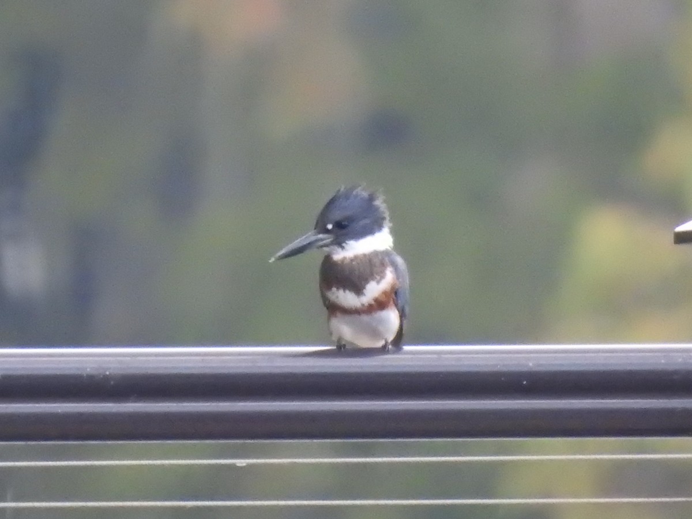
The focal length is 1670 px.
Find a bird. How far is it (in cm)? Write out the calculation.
Position in the image: (357, 270)
Endpoints: (339, 188), (376, 347)
Size in the image = √((376 − 339)² + (347 − 188)²) = 163 px
Actual size ≈ 16.2 cm
Depth = focal length × actual size / size in the image = 1670 × 16.2 / 163 = 166.0 cm
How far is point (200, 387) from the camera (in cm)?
122.0
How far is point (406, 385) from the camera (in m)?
1.221
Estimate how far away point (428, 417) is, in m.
1.215
